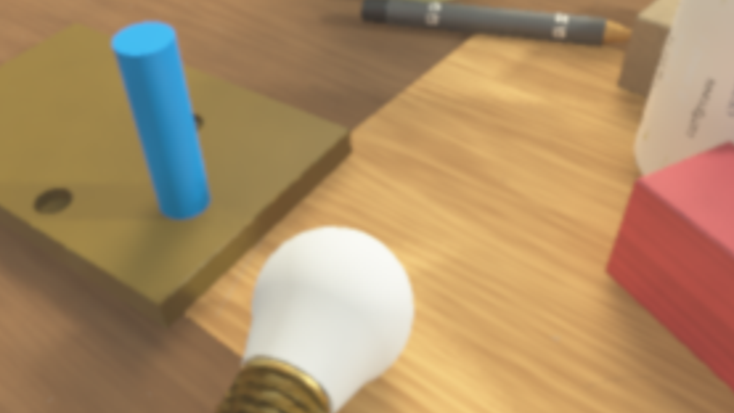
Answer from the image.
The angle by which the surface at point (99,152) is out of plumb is 90 deg.
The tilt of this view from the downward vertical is 47 deg.
